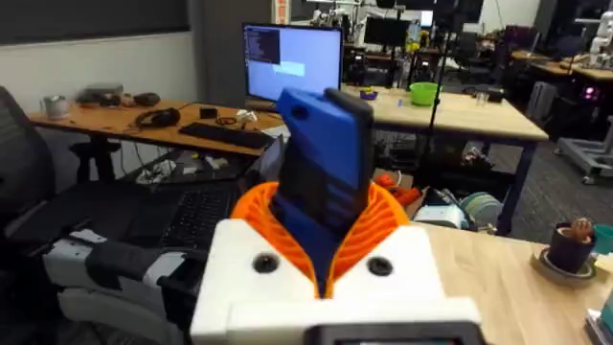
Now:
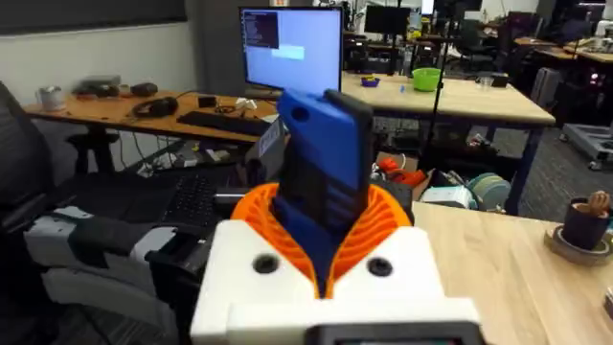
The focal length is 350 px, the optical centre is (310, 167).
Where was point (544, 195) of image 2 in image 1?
[538, 208]
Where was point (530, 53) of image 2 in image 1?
[526, 66]
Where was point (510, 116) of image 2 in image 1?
[504, 132]
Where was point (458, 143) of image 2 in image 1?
[454, 156]
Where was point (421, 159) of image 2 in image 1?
[416, 176]
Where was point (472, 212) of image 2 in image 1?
[463, 232]
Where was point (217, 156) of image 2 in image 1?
[216, 164]
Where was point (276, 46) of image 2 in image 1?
[277, 62]
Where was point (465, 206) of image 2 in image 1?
[457, 226]
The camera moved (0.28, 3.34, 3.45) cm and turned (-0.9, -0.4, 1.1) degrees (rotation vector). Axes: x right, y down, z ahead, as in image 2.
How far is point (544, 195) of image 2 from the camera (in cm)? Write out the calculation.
Same point in image 1: (538, 208)
Lens distortion: small
Without the rotation = (538, 208) rotated by (0.9, 0.4, -1.1) degrees = (542, 198)
Shift in y = 198 - 195 = 3 px, too small to triangulate
Depth ≈ 263.4 cm
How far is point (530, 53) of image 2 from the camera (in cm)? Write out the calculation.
Same point in image 1: (526, 66)
Lens distortion: small
Without the rotation = (526, 66) rotated by (0.9, 0.4, -1.1) degrees = (528, 55)
Shift in x = 528 - 530 = -2 px, too small to triangulate
Depth ≈ 497.3 cm
